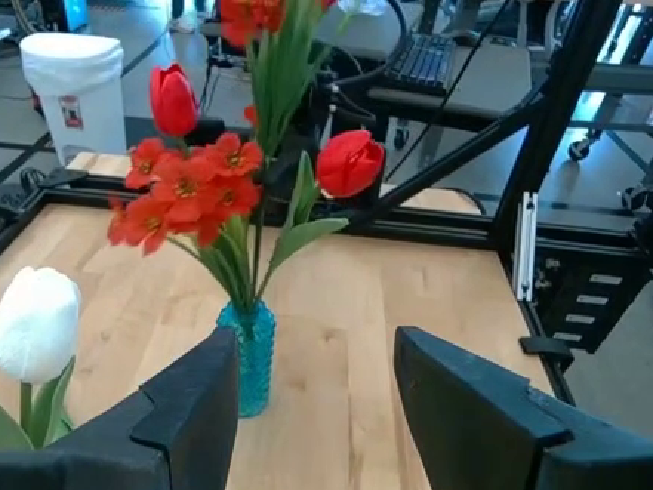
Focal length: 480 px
How wide do my fingers need to spread to hold the red flower at <351, 154>?
3.9 cm
I need to know which of the broad green leaf at <6, 437> and the red flower at <351, 154> is farther from the camera.
the red flower
